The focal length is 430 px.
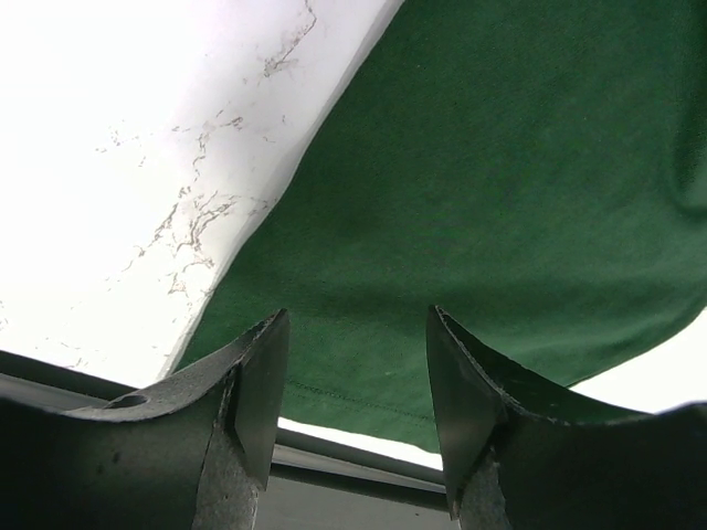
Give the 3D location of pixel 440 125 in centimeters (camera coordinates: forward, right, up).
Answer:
(14.4, 2.7, 4.7)

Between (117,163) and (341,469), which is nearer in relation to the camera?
(117,163)

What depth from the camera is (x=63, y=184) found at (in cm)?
13.0

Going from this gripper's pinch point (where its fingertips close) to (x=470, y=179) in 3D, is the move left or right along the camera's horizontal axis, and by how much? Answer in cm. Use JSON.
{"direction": "right", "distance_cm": 4.2}

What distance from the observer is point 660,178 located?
17.3 centimetres

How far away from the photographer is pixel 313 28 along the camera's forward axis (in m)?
0.121

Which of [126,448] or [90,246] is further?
[90,246]

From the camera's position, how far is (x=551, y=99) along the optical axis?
0.483 feet

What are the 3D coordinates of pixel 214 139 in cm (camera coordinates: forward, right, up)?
(13.2, -4.4, 3.9)

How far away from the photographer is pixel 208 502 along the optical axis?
0.232 feet

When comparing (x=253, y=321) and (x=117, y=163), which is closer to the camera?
(x=117, y=163)

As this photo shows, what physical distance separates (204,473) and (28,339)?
13.2 centimetres

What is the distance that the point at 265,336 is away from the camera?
0.116 meters

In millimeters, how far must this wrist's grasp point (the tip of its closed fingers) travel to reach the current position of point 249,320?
50

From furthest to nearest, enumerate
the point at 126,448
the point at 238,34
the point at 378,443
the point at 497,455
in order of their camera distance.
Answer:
the point at 378,443 > the point at 238,34 > the point at 497,455 > the point at 126,448

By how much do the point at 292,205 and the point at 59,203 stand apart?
0.072m

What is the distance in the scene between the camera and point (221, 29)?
117mm

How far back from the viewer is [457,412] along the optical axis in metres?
0.097

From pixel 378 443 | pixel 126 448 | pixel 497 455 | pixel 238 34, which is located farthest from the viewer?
pixel 378 443

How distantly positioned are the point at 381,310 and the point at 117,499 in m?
0.141

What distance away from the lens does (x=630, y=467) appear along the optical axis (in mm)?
41

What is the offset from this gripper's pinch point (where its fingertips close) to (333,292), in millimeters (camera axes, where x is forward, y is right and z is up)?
(25, -9, 8)

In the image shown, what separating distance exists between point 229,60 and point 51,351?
0.128m

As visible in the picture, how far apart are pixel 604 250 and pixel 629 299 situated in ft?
0.125

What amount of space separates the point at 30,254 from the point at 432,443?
21.5 cm

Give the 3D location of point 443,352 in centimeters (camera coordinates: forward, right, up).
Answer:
(11.4, 2.2, -2.3)

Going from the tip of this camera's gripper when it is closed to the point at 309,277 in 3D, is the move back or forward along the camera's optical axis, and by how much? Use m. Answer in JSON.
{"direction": "forward", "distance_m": 0.019}
